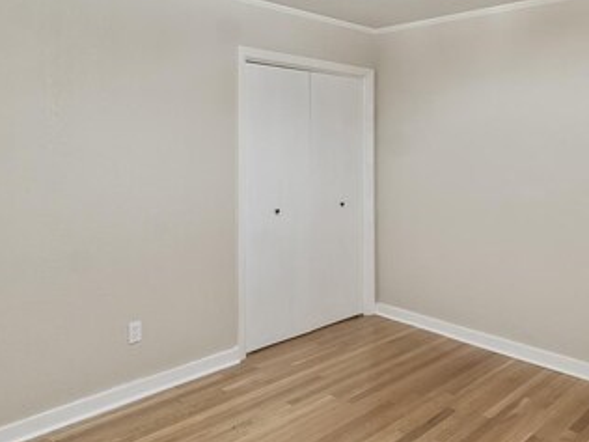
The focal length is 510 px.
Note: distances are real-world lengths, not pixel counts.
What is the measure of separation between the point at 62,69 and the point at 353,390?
2458 millimetres

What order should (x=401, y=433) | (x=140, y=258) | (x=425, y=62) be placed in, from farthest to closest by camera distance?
(x=425, y=62), (x=140, y=258), (x=401, y=433)

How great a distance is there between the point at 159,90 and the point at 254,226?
116 cm

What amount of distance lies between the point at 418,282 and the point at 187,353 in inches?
73.5

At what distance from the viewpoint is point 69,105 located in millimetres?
2905

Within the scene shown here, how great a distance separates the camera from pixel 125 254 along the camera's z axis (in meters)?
3.19

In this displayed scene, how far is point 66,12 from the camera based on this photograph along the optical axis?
2.83m

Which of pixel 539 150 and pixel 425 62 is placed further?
pixel 425 62

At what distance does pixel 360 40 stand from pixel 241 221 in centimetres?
188

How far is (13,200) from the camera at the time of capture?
9.21 ft

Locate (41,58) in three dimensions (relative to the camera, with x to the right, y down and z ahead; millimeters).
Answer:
(-1269, -853, 2796)

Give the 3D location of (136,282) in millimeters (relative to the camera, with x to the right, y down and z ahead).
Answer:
(-884, 335, 3253)

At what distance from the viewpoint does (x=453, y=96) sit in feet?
12.3

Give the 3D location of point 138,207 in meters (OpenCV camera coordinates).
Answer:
(-0.88, -0.10, 3.20)

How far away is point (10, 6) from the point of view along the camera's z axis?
2.68 metres

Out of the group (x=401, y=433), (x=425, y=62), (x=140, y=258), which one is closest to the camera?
(x=401, y=433)

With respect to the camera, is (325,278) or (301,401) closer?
(301,401)

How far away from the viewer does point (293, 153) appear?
13.1ft

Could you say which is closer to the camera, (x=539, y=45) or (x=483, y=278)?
(x=539, y=45)

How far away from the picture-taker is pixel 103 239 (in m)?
3.10

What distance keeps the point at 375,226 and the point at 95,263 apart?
233 cm

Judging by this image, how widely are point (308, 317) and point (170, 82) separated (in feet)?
6.88

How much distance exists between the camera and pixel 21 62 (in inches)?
108
